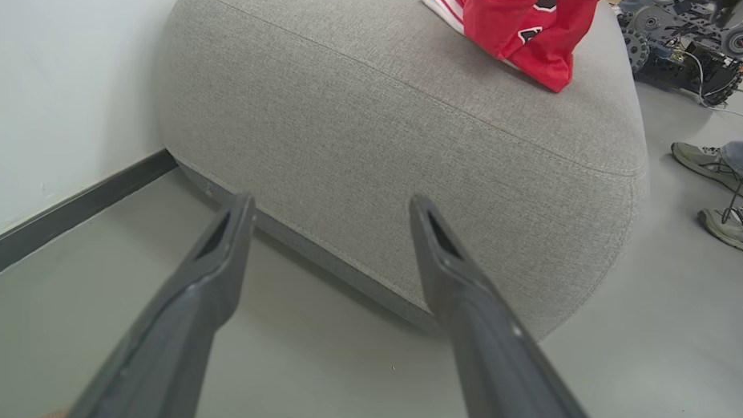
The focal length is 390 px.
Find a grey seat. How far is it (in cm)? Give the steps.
Location: (373, 71)
Edges: (169, 14), (637, 218)
Span in pixels = √((637 − 169)² + (218 − 14)²) = 511 px
Actual span ≈ 50.1 cm
Depth = focal length × actual span / span in pixels = 390 × 50.1 / 511 = 38.2 cm
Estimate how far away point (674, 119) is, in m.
1.402
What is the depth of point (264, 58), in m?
0.378
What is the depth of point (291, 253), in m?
0.562
